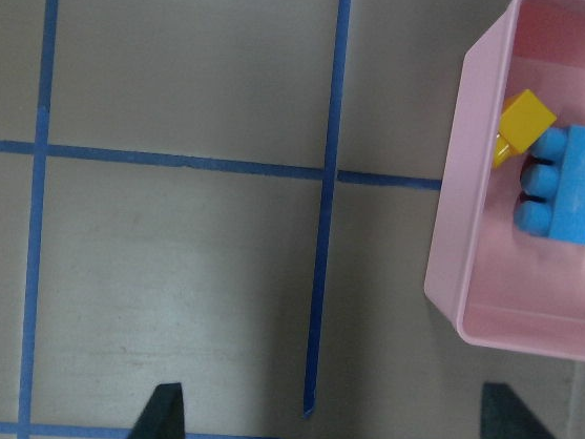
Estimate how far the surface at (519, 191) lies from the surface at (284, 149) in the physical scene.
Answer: 22.1 centimetres
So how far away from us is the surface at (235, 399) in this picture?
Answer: 45.5 centimetres
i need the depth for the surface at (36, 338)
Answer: 44.3 centimetres
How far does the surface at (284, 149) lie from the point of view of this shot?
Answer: 44.4 centimetres
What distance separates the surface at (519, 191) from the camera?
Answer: 44.8 centimetres
